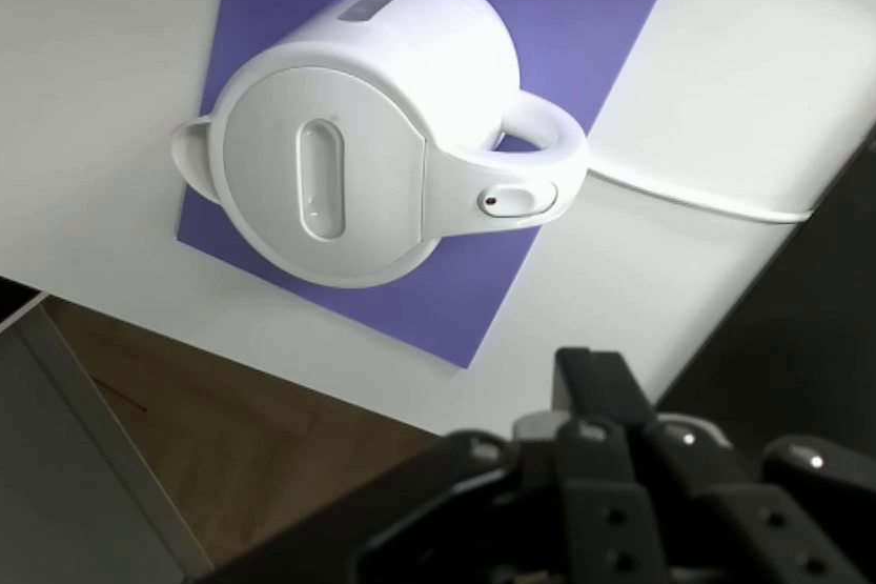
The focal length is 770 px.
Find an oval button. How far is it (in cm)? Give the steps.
Location: (516, 199)
Endpoints: (479, 202), (554, 198)
Size in the image = √((554 − 479)² + (202 − 198)²) = 75 px
Actual size ≈ 3.6 cm
Depth = focal length × actual size ÷ size in the image = 770 × 3.6 ÷ 75 = 37.0 cm
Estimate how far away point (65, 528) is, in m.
1.669
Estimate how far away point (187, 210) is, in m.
0.606
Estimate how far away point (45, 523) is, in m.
1.619
